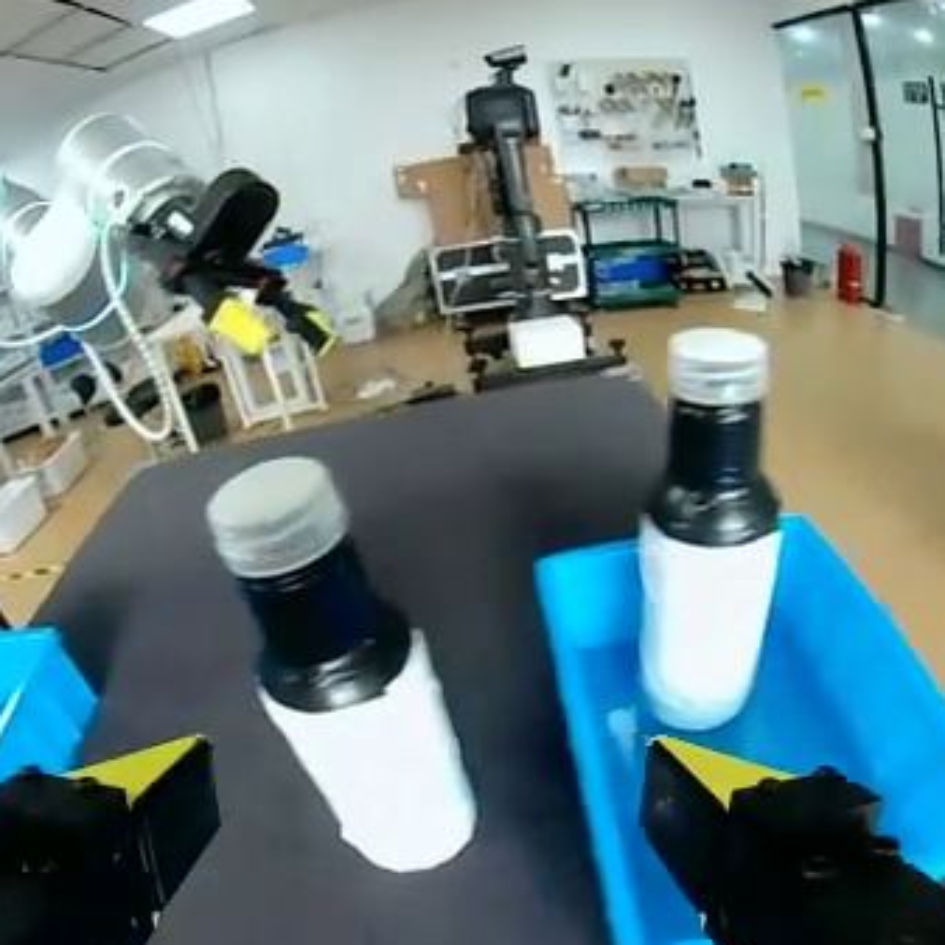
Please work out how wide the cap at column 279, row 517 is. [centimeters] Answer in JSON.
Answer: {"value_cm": 4.0}
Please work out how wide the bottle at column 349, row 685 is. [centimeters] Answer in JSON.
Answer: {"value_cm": 6.0}
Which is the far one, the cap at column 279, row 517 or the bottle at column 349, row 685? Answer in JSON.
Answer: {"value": "bottle"}
